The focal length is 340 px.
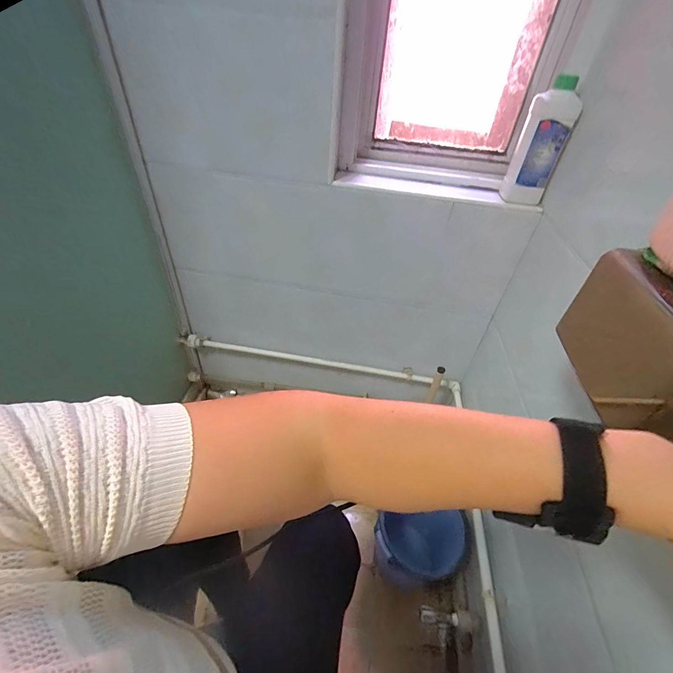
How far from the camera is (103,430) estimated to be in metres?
0.18

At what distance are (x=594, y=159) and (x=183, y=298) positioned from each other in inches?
40.83

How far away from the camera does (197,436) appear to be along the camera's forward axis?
20.3cm

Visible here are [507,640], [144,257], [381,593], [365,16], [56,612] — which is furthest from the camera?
[381,593]

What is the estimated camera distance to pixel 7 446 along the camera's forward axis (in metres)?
0.15

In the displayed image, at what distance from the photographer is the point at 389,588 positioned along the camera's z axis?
0.95m

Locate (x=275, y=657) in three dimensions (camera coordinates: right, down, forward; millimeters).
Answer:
(-116, 611, 639)

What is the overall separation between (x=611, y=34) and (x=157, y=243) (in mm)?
962

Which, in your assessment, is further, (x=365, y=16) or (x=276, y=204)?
(x=276, y=204)

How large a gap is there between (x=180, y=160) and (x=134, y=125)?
14.7 cm

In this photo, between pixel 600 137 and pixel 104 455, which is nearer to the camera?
pixel 104 455

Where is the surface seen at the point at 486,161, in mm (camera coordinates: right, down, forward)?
(356, -414, 796)

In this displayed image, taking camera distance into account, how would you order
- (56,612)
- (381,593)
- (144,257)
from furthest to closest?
(381,593) > (144,257) > (56,612)

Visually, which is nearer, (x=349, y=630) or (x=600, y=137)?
(x=600, y=137)

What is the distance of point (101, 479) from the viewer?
16.5 cm

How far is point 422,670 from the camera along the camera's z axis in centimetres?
82.8

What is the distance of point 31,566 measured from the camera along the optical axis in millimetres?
145

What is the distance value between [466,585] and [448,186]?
96.7 centimetres

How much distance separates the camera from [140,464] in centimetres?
17.7

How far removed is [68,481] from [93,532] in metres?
0.03

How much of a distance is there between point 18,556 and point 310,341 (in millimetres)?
981

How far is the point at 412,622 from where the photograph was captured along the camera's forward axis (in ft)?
2.96

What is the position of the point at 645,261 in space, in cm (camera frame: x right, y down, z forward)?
(30.8, -7.5, 33.4)
